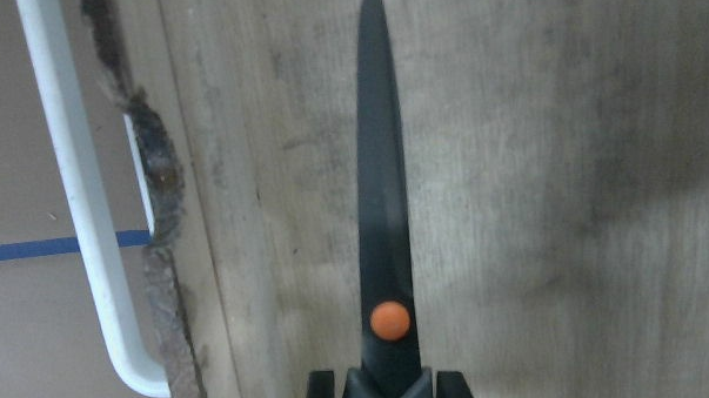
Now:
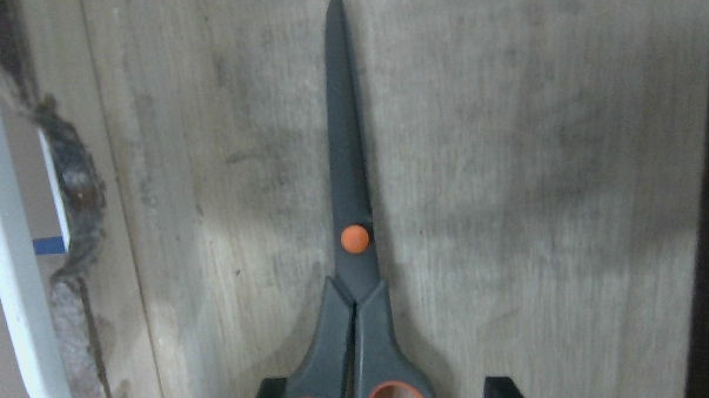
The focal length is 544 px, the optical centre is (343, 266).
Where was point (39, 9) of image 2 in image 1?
[132, 11]
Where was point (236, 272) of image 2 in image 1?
[294, 251]
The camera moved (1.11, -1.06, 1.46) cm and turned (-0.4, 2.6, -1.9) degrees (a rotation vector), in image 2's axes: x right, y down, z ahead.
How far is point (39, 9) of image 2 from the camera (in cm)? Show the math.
Match in image 1: (132, 11)
Lens distortion: small
With the camera's turn undone = (132, 11) rotated by (0.4, -2.6, 1.9) degrees = (111, -6)
Disparity in x = 111 - 39 = 72 px
Pixels from centre = 111 - 343 = -232 px
Depth = (focal length · move right - pixels from centre · move ahead) / disparity = (544 · 1.11 - (-232) · 1.46) / 72 = (603.84 - (-338.72)) / 72 = 942.56 / 72 = 13.1 cm
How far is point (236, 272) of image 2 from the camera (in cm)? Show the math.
Match in image 1: (294, 251)
Lens distortion: small
With the camera's turn undone = (294, 251) rotated by (0.4, -2.6, 1.9) degrees = (270, 245)
Disparity in x = 270 - 236 = 34 px
Pixels from centre = 270 - 343 = -73 px
Depth = (focal length · move right - pixels from centre · move ahead) / disparity = (544 · 1.11 - (-73) · 1.46) / 34 = (603.84 - (-106.58)) / 34 = 710.42 / 34 = 20.9 cm
